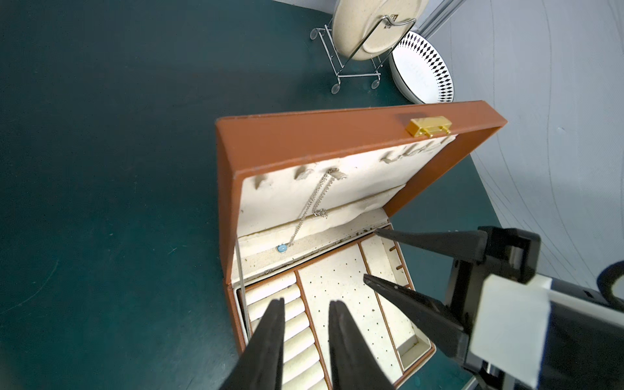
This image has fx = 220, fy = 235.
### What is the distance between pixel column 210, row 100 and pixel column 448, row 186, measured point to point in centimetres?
50.4

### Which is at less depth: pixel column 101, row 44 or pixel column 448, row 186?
pixel column 101, row 44

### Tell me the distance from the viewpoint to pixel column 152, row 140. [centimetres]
26.6

